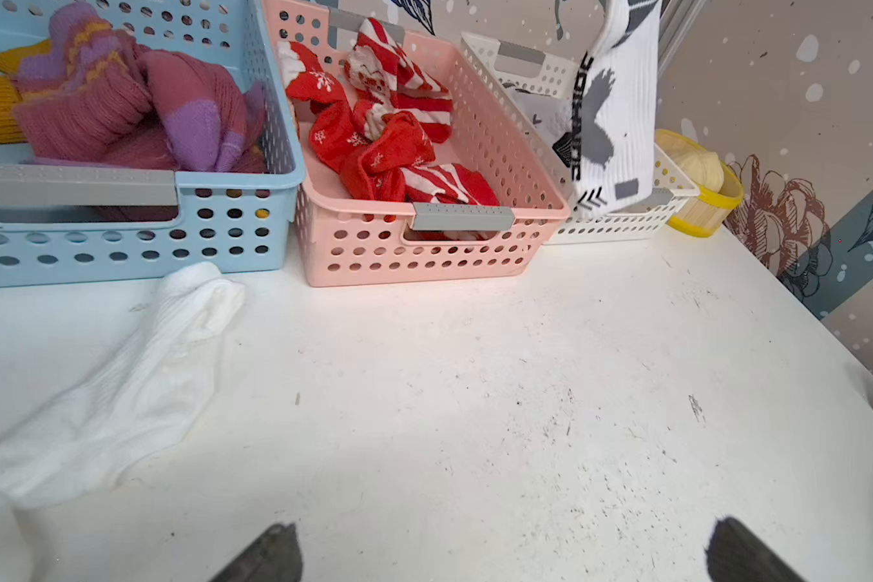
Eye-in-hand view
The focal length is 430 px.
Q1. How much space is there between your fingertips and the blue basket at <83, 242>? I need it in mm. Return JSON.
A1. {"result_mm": 276}

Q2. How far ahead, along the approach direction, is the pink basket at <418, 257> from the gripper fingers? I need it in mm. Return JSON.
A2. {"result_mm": 248}

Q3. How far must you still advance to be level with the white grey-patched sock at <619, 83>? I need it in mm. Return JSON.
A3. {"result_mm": 318}

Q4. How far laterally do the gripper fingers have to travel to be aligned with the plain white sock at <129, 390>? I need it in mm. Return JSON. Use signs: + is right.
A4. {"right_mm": -181}

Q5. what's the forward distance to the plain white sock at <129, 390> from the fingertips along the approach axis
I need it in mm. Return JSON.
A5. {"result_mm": 107}

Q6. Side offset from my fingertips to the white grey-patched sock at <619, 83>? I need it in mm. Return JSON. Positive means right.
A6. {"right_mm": 97}

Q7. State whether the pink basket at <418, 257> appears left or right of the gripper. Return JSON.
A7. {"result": "left"}

